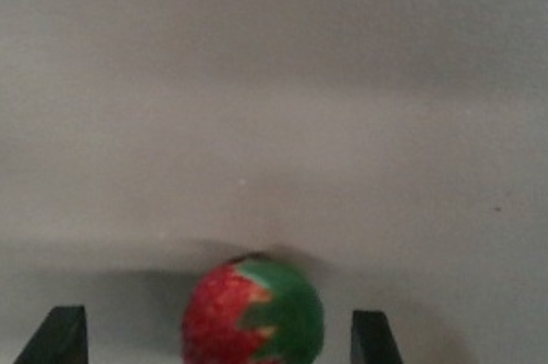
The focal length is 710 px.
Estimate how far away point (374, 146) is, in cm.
16.4
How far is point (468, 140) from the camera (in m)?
0.16
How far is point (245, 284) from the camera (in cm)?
15.7
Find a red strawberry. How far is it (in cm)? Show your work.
Position in the image: (254, 311)
Opposite edges: (188, 305), (316, 356)
Size in the image = √((316 − 188)² + (356 − 305)²) = 138 px
Physical size ≈ 3.1 cm
Distance = focal length × physical size ÷ size in the image = 710 × 3.1 ÷ 138 = 15.9 cm
